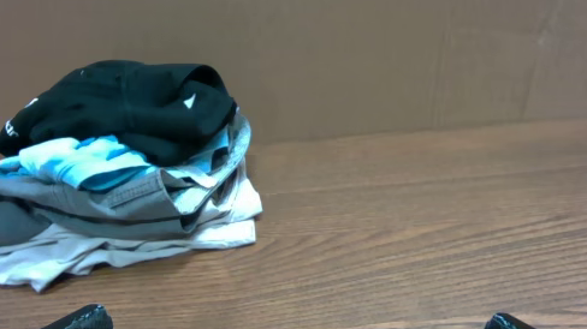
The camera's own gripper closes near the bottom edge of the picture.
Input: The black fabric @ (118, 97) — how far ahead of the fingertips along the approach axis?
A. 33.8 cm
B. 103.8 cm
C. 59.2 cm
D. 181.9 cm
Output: A
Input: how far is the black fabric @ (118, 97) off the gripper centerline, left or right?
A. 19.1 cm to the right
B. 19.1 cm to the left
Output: B
